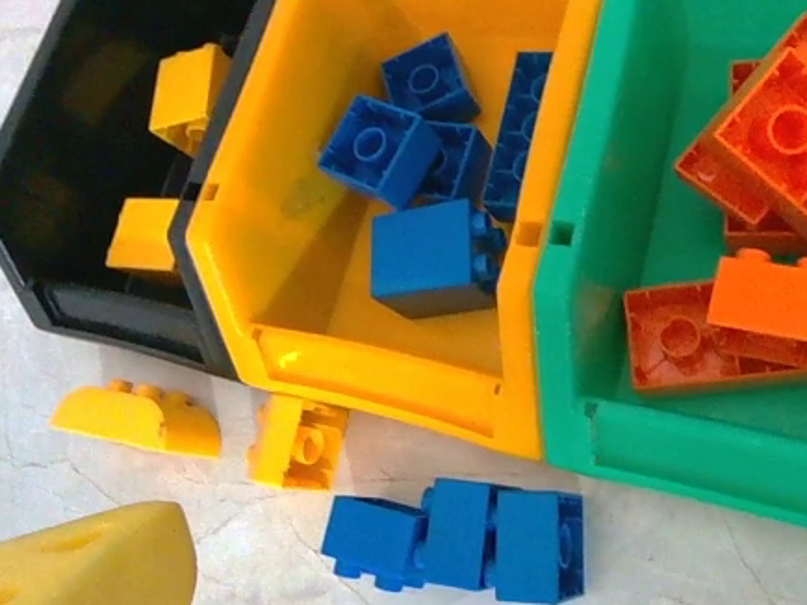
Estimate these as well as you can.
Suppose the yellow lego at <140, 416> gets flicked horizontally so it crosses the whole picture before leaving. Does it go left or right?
right
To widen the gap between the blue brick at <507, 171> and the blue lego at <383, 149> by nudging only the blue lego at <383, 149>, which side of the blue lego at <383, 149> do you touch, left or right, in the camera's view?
right
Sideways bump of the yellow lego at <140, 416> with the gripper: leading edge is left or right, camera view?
left
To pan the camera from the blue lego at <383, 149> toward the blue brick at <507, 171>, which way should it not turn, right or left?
left
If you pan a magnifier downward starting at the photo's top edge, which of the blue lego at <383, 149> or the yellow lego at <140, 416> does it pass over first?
the blue lego
